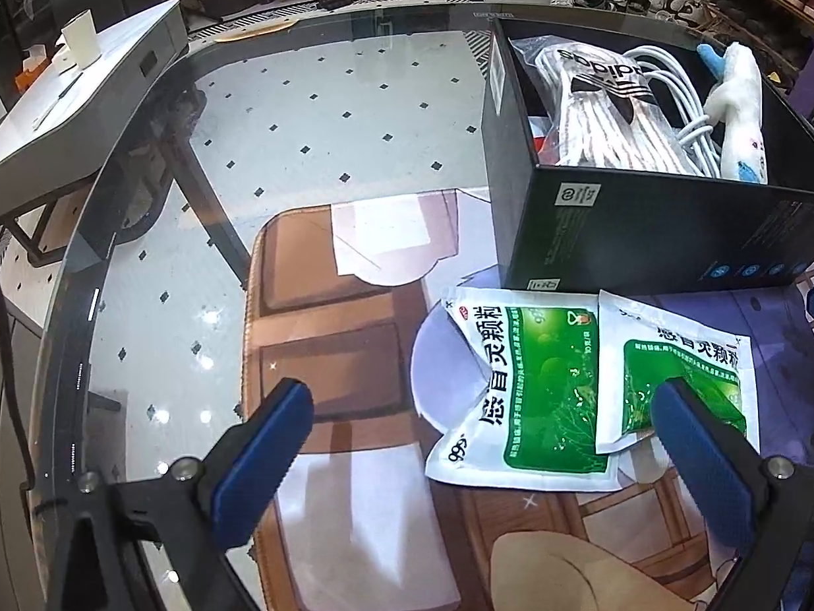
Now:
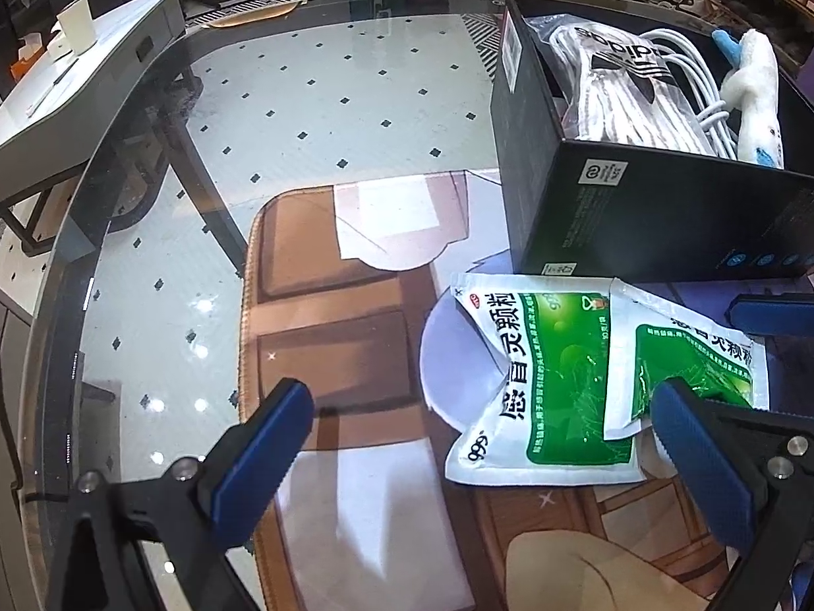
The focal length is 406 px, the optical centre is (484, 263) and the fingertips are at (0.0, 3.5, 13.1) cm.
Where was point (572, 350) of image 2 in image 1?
[553, 362]
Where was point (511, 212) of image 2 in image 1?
[499, 229]
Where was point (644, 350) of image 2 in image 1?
[632, 365]
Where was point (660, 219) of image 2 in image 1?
[641, 235]
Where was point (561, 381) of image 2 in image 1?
[540, 391]
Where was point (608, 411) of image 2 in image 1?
[599, 423]
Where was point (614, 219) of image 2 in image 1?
[594, 236]
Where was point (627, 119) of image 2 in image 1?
[605, 140]
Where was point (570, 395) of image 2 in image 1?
[548, 405]
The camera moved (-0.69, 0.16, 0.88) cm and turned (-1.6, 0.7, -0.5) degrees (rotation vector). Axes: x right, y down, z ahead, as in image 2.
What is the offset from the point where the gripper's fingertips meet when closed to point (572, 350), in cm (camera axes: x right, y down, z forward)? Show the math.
In image 1: (553, 362)
Lens distortion: small
With the camera's turn undone = (553, 362) rotated by (1.6, -0.7, 0.5) degrees = (547, 350)
Shift in x = 547 − 572 = -25 px
Pixels from centre = 547 − 484 = 63 px
Depth = (focal length × move right − pixels from centre × move ahead) ÷ shift = (406 × (-0.69) − 63 × 0.88) ÷ (-25) = (-280.14 − 55.44) ÷ (-25) = -335.58 ÷ (-25) = 13.4 cm
Right of the camera ≈ 3.0 cm
Down from the camera ≈ 3.0 cm
From the fingertips = (right, down, depth) − fingertips = (3.0, 3.0, 13.4) − (0.0, 3.5, 13.1) = (3.0, -0.5, 0.3) cm
Would closing now pinch that exact spot? maybe
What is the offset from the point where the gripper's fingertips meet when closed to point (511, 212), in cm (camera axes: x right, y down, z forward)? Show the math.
In image 1: (499, 229)
Lens distortion: small
With the camera's turn undone = (499, 229) rotated by (1.6, -0.7, 0.5) degrees = (494, 218)
Shift in x = 494 − 511 = -17 px
Pixels from centre = 494 − 484 = 10 px
Depth = (focal length × move right − pixels from centre × move ahead) ÷ shift = (406 × (-0.69) − 10 × 0.88) ÷ (-17) = (-280.14 − 8.8) ÷ (-17) = -288.94 ÷ (-17) = 17.0 cm
Right of the camera = (x − centre x) × depth ÷ focal length = (511 − 484) × 17.0 ÷ 406 = 1.1 cm
Down from the camera = (y − centre y) × depth ÷ focal length = (212 − 263) × 17.0 ÷ 406 = -2.1 cm
From the fingertips = (right, down, depth) − fingertips = (1.1, -2.1, 17.0) − (0.0, 3.5, 13.1) = (1.1, -5.6, 3.9) cm
Would closing now pinch that exact spot? no
